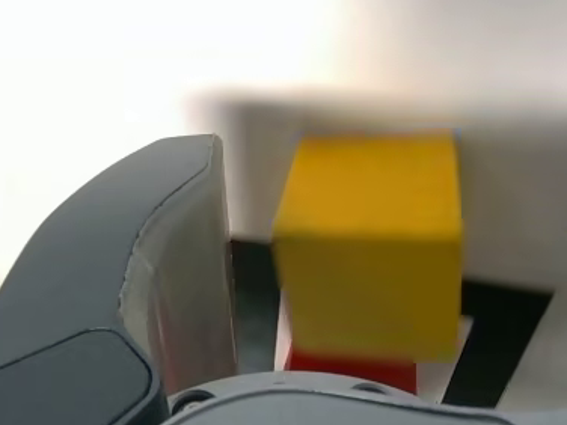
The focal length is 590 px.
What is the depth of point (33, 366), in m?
0.071
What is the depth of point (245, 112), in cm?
16.1
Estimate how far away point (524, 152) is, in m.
0.147
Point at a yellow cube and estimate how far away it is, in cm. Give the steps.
Pixel: (368, 216)
Edges: (275, 246), (460, 246)
Apparent size = 460 - 275 = 185 px
Physical size ≈ 3.8 cm
Distance = focal length × physical size / apparent size = 590 × 3.8 / 185 = 12.1 cm
